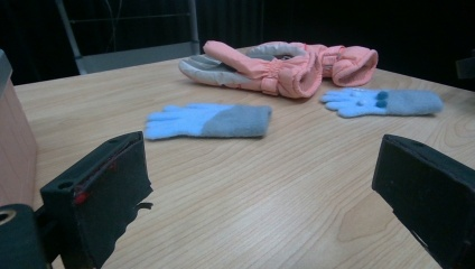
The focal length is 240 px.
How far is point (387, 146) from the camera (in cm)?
8.3
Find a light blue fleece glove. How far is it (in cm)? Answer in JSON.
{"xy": [196, 120], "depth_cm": 26.8}
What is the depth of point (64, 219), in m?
0.06
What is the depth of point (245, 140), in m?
0.25
